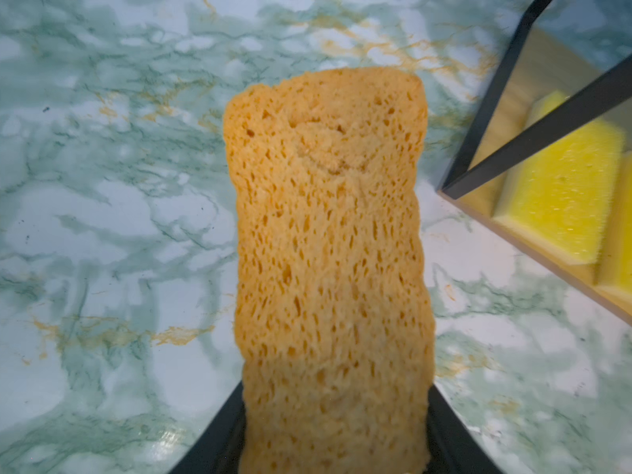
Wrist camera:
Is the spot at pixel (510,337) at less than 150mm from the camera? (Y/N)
N
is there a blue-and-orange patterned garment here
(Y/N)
N
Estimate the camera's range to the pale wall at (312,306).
pale wall not found
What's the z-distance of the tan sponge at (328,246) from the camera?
70mm
